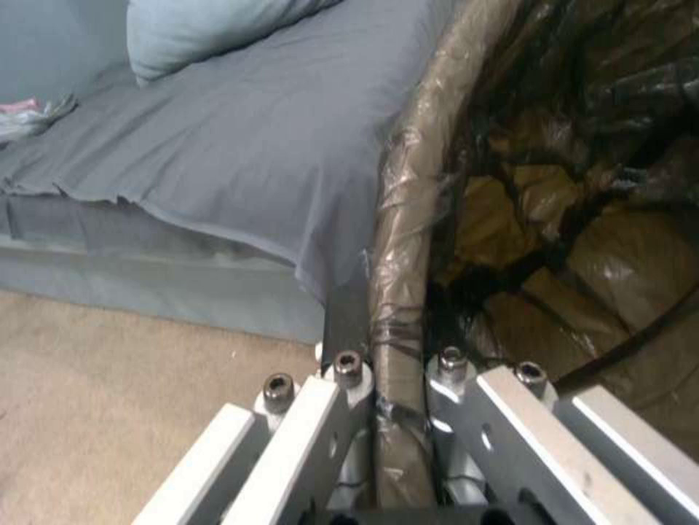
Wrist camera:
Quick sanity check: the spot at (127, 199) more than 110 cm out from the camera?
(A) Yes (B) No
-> (B)
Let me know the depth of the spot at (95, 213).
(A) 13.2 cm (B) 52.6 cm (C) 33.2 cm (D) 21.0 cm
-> (B)
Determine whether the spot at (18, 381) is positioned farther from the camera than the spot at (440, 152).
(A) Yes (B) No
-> (A)
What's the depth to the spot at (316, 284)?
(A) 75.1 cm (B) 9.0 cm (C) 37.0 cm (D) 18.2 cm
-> (C)
